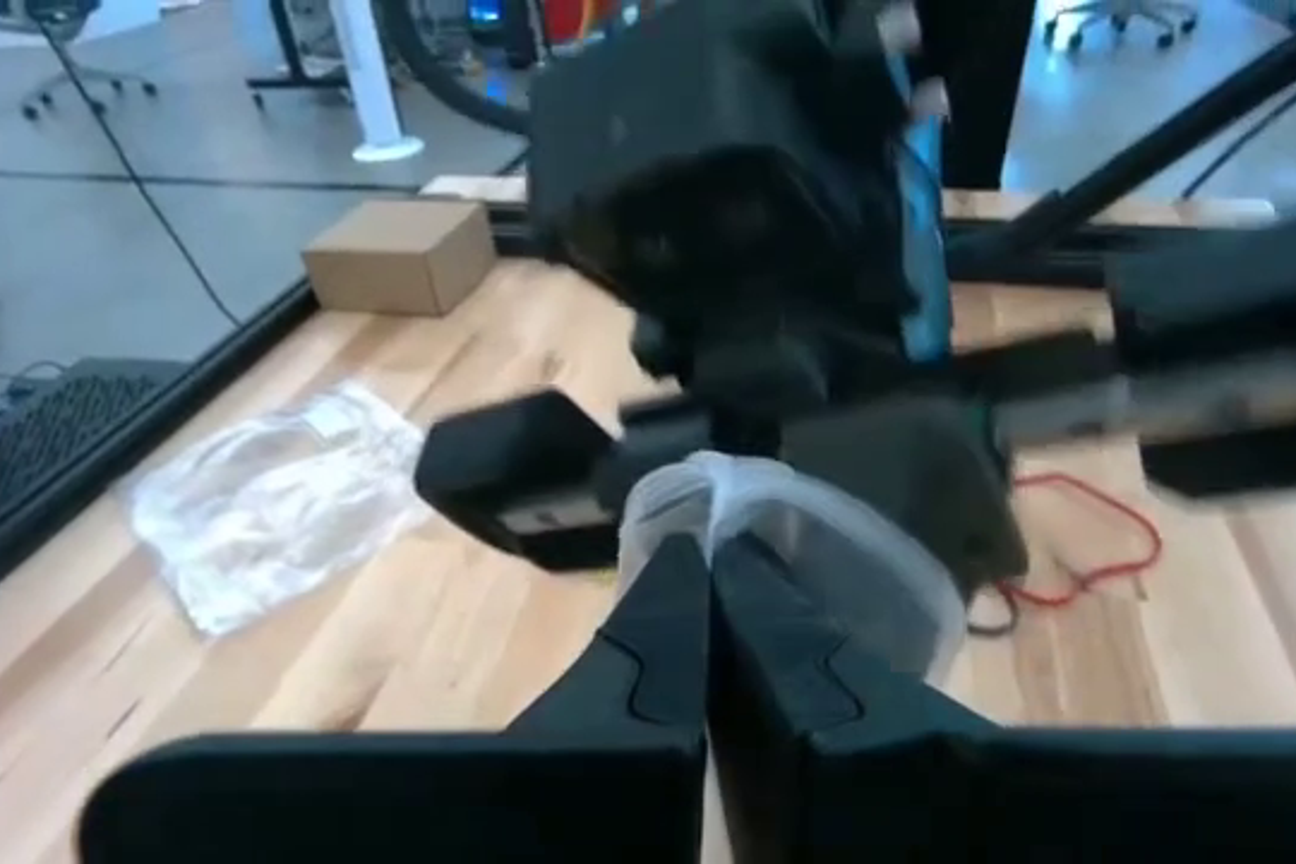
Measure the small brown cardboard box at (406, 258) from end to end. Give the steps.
True size ≈ 14.3 cm
Edge pixels: (303, 258), (493, 258)
Size in the image = 493 - 303 = 190 px
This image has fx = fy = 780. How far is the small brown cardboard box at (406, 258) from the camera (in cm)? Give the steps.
Distance from the camera = focal length * true size / size in the image = 780 * 14.3 / 190 = 58.7 cm
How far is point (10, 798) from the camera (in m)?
0.297
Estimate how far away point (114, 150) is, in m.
3.832
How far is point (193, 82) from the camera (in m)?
4.670
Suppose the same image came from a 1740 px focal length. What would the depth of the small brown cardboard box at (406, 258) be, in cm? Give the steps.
Distance from the camera = focal length * true size / size in the image = 1740 * 14.3 / 190 = 131.0 cm
